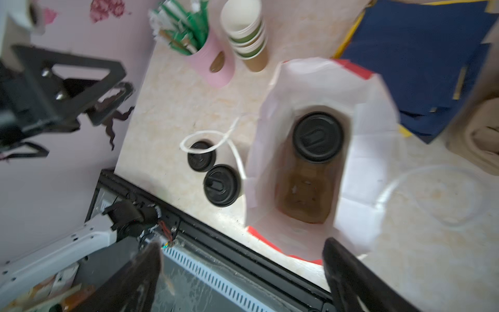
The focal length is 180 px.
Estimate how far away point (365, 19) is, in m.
0.397
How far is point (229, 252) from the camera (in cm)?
47.4
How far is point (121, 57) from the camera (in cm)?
65.3
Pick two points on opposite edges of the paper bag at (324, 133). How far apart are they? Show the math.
Actual size ≈ 21.2 cm
Endpoints: (302, 258), (338, 59)
Size in the image = √((338 − 302)² + (258 − 59)²) = 202 px
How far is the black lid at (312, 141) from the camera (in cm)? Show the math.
Actual size ≈ 8.3 cm
Endpoints: (300, 155), (335, 119)
Size in the image = √((335 − 300)² + (155 − 119)²) = 50 px
Distance from the camera = focal length × actual size / size in the image = 180 × 8.3 / 50 = 29.9 cm
